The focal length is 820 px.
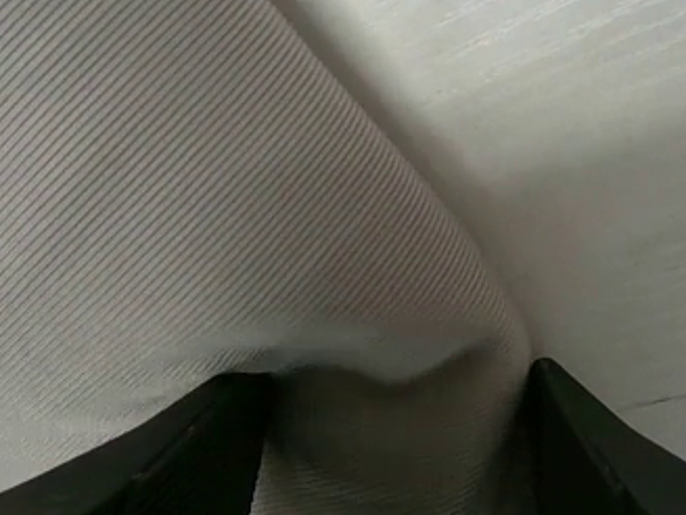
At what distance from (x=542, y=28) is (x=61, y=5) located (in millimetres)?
66

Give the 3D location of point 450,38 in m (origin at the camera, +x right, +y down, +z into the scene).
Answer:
(0.015, -0.031, 0.115)

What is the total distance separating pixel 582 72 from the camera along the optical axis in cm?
11.0

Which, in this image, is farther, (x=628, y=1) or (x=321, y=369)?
(x=321, y=369)

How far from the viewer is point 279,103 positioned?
0.120 metres

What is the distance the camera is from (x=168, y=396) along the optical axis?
0.147m

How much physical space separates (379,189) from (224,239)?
25 millimetres

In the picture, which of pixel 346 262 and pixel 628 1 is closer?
pixel 628 1

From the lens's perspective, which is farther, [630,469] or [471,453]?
[471,453]

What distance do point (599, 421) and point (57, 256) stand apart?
88mm

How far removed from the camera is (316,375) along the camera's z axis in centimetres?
13.8

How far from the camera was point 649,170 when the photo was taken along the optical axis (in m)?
0.114

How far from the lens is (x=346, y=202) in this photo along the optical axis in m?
0.123

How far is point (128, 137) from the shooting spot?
12.4 centimetres

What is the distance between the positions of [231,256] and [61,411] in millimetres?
54

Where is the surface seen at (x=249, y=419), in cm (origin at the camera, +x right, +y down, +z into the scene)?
(-1.5, 2.6, 13.3)

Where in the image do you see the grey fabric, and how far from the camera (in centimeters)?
(78, 187), 12.9 centimeters

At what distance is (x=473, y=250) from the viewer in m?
0.128
